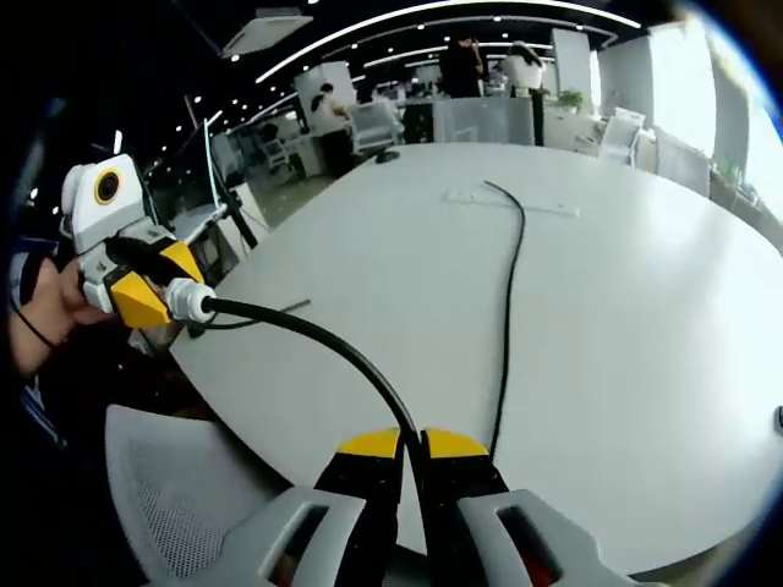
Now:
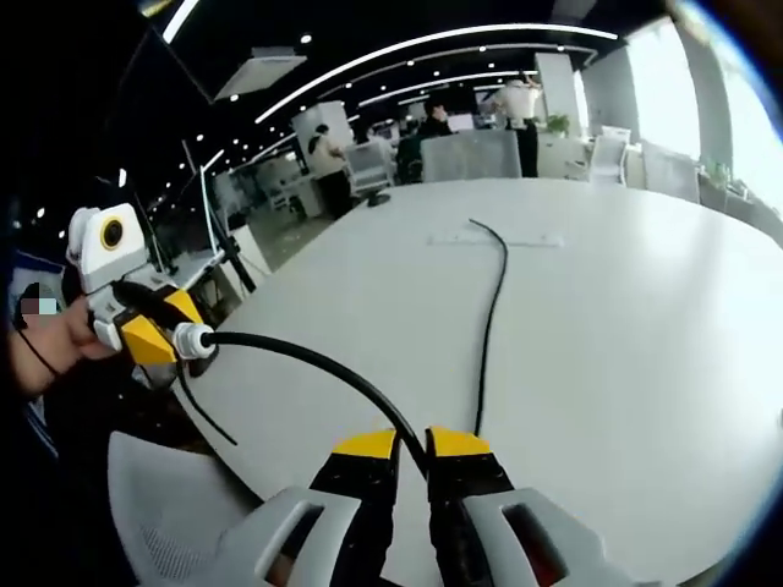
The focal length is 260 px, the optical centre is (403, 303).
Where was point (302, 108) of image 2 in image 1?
[305, 68]
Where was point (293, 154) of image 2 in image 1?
[293, 114]
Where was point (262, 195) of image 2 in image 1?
[260, 154]
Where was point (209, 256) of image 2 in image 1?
[210, 210]
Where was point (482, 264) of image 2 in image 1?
[498, 226]
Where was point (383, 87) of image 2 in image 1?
[390, 49]
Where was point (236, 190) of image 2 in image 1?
[234, 150]
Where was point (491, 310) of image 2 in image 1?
[510, 275]
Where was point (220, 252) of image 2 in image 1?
[222, 206]
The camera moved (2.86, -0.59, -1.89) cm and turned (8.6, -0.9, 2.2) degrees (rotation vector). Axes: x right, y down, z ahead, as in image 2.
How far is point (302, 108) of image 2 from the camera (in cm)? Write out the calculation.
Match in image 1: (305, 68)
Lens distortion: too large to triangulate
Depth by eye ≈ 410.9 cm
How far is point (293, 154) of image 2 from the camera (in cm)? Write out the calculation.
Match in image 1: (293, 114)
Lens distortion: too large to triangulate
Depth by eye ≈ 463.5 cm
